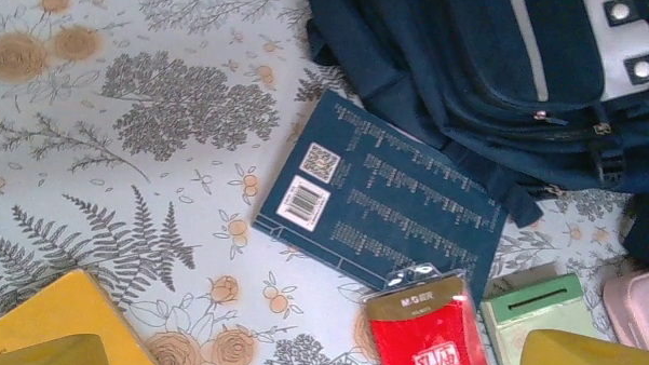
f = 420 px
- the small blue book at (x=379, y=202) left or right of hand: right
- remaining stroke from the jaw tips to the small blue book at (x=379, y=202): 8.8 inches
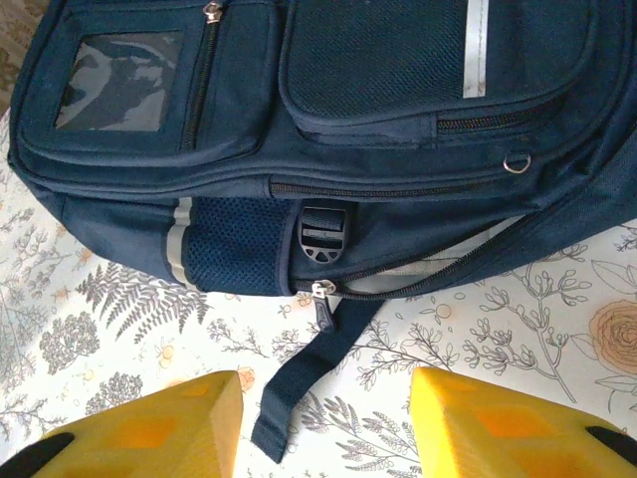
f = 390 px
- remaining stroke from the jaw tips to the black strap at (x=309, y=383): 4.4 inches
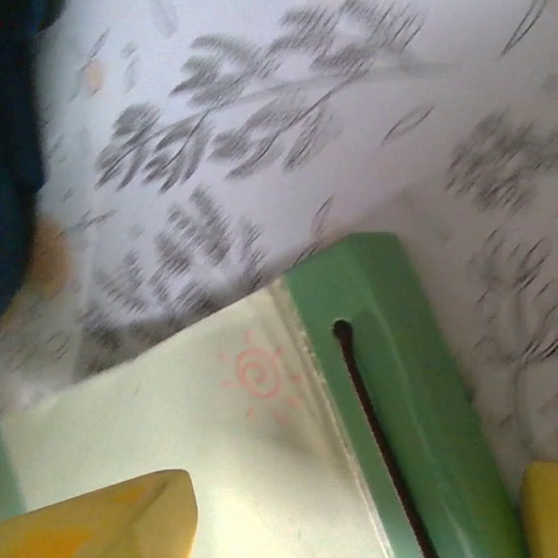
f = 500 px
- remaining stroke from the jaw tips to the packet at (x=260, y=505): 0.5 inches
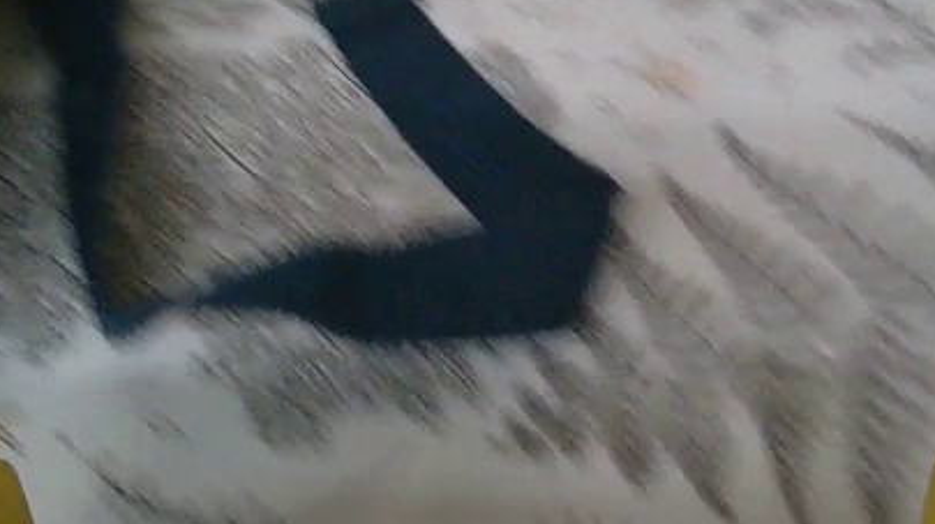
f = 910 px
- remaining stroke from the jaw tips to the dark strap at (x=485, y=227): 3.4 inches
